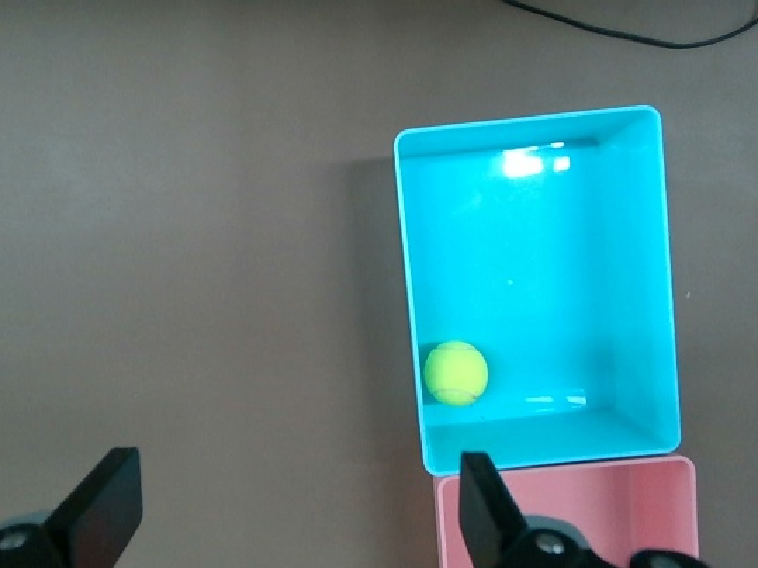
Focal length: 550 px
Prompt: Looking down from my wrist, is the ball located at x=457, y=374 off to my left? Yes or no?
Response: no

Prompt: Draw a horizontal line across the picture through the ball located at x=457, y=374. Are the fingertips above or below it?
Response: below

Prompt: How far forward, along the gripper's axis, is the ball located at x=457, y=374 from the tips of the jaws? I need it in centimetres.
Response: about 36.6 cm

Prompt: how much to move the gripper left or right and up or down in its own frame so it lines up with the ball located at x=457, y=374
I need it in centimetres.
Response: right by 13.0 cm, down by 9.1 cm

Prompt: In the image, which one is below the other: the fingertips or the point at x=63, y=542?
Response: the point at x=63, y=542

